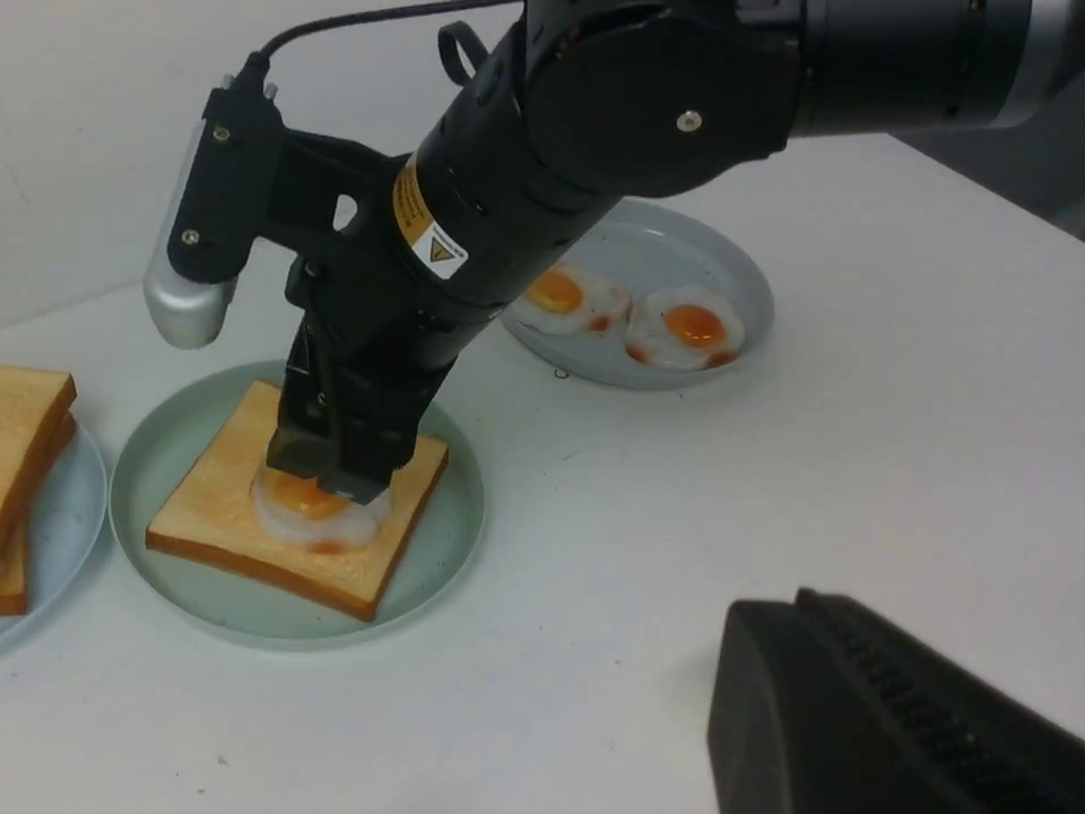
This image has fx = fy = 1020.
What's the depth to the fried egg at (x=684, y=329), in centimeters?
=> 64.2 cm.
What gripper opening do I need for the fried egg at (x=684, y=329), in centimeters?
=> About 7.6 cm, judging by the image.
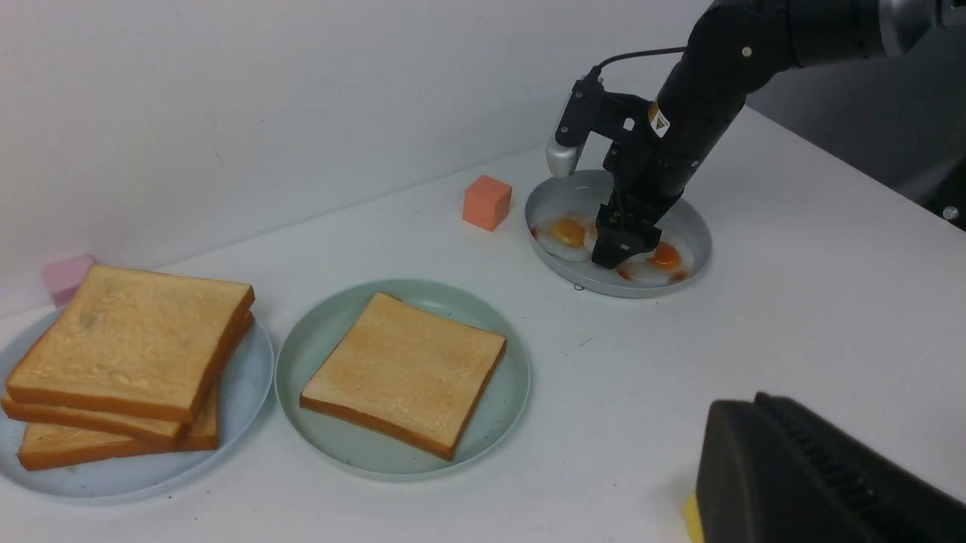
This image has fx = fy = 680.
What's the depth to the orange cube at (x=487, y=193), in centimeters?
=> 66.0 cm.
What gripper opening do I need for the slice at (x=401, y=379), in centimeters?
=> About 11.4 cm, judging by the image.
